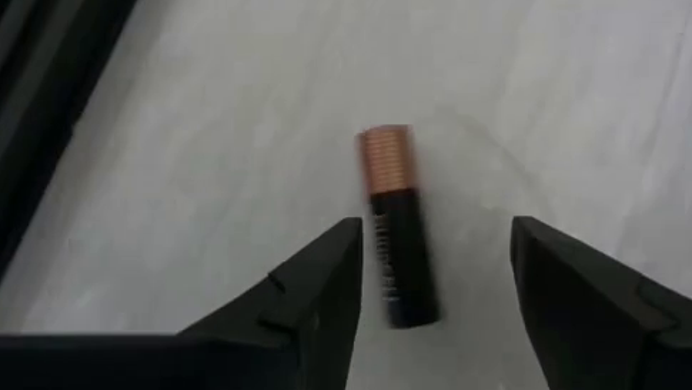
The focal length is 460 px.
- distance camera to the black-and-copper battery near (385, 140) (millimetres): 109
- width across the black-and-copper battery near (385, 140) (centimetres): 1.2
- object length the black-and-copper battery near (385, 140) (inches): 1.8
